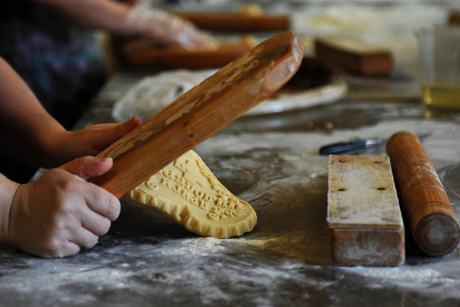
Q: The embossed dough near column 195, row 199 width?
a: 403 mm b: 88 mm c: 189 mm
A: b
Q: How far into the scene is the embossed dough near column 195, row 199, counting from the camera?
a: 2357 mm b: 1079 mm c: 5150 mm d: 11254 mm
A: b
